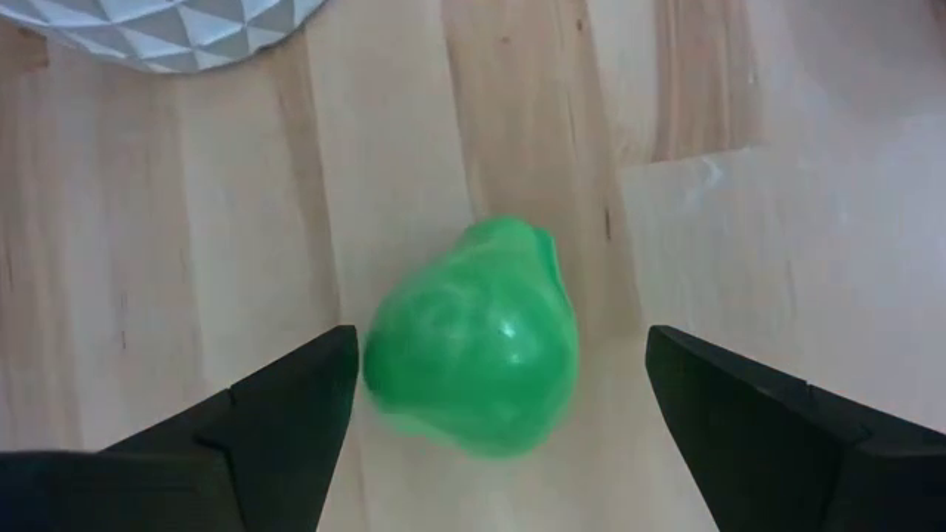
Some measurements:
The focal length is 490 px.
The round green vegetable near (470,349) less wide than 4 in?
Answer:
yep
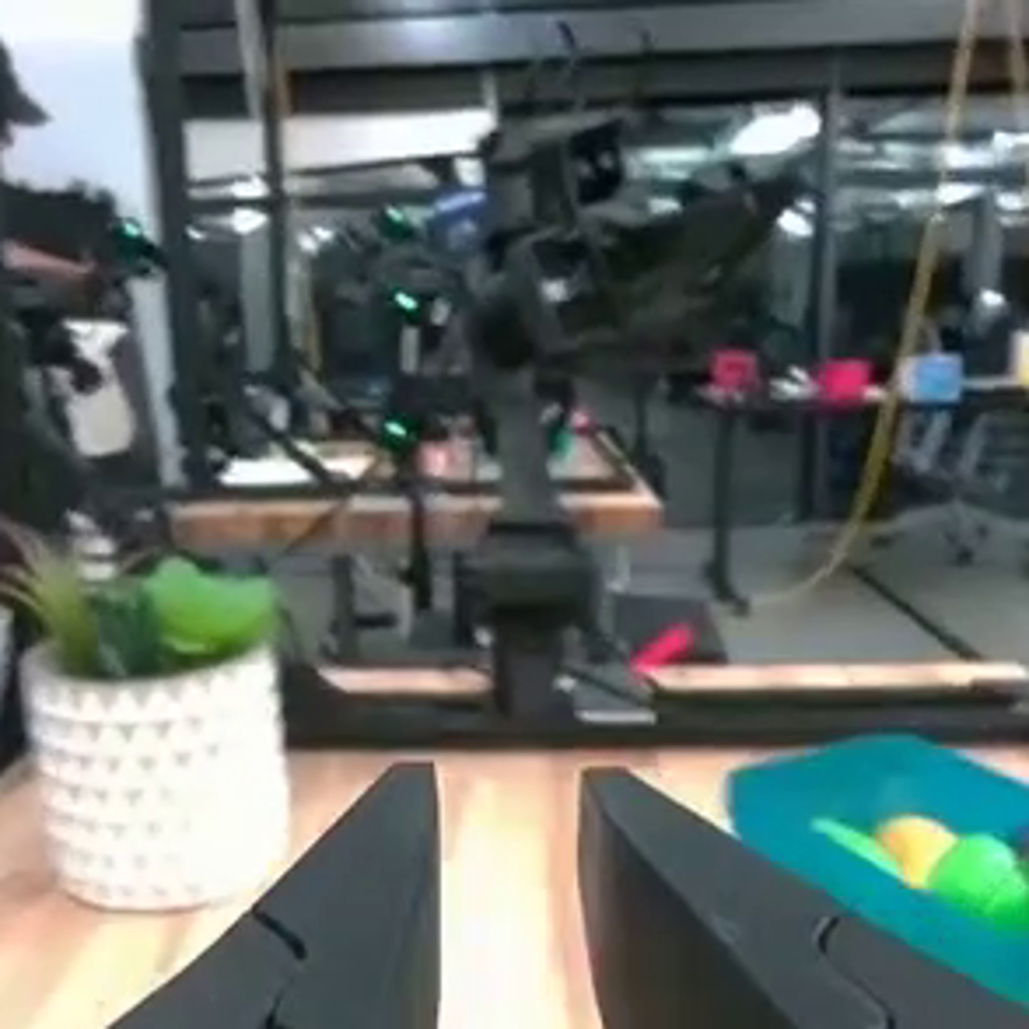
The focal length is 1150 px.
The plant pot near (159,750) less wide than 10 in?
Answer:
yep
